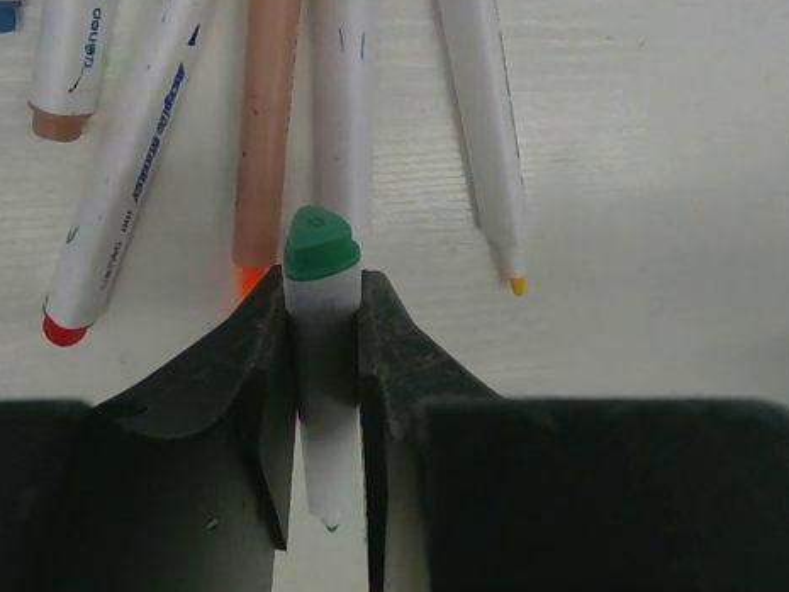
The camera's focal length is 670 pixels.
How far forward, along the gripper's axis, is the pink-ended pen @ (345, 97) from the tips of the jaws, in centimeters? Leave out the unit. 3.5
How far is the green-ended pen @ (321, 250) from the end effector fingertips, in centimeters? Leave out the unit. 3.3
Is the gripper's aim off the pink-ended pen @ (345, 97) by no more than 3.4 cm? Yes
